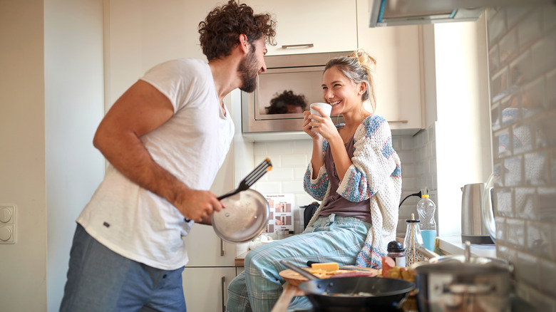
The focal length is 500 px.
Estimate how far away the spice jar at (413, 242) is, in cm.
177.4
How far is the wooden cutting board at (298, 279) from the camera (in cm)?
129.7
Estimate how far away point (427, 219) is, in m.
2.406
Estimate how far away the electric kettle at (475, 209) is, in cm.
199.0
